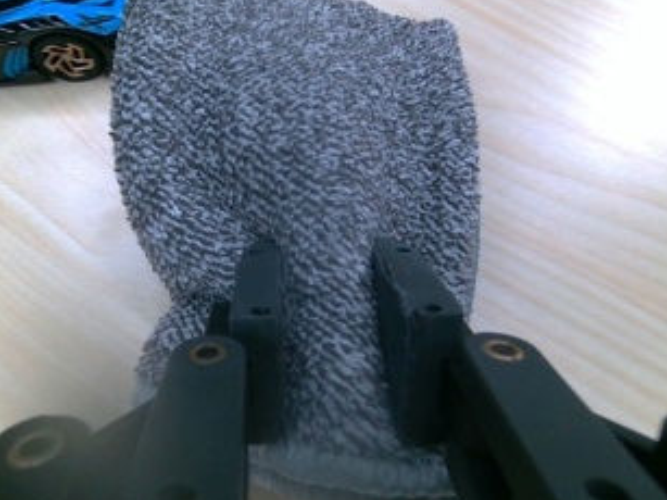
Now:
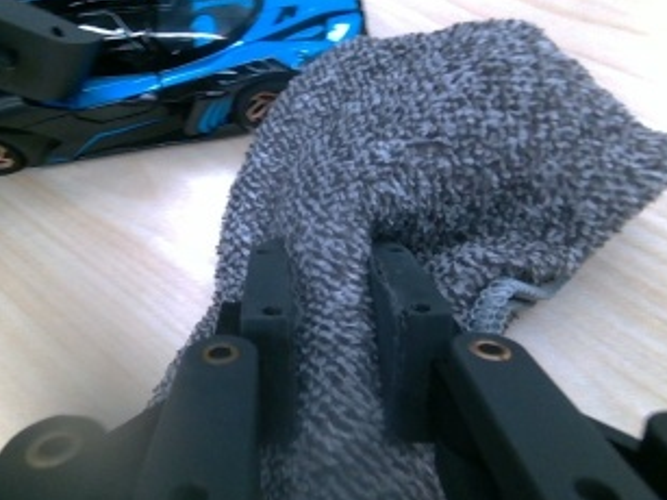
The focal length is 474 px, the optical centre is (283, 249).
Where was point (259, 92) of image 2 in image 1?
[48, 45]
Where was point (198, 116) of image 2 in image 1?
[1, 61]
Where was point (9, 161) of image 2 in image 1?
out of view
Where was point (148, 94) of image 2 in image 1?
out of view
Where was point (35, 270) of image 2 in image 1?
out of view
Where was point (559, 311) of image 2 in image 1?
hidden
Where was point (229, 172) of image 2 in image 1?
[32, 112]
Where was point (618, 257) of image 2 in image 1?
hidden
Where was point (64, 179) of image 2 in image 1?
out of view
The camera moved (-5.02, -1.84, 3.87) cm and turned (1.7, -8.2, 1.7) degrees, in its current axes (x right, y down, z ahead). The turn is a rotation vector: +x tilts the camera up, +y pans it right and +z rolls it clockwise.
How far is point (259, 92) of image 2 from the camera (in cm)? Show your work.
Same point in image 1: (48, 45)
Lens distortion: small
Corrected for the turn = (48, 45) rotated by (-1.7, 8.2, -1.7) degrees = (124, 78)
Parallax in x = 124 − 259 = -135 px
Pixels from centre = 124 − 283 = -159 px
Depth = (focal length × move right − pixels from centre × move ahead) / parallax = (474 × (-5.02) − (-159) × 3.87) / (-135) = (-2379.48 − (-615.33)) / (-135) = -1764.15 / (-135) = 13.1 cm
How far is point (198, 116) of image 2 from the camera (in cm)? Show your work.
Same point in image 1: (1, 61)
Lens distortion: small
Corrected for the turn = (1, 61) rotated by (-1.7, 8.2, -1.7) degrees = (84, 96)
Parallax in x = 84 − 198 = -114 px
Pixels from centre = 84 − 283 = -199 px
Depth = (focal length × move right − pixels from centre × move ahead) / parallax = (474 × (-5.02) − (-199) × 3.87) / (-114) = (-2379.48 − (-770.13)) / (-114) = -1609.35 / (-114) = 14.1 cm
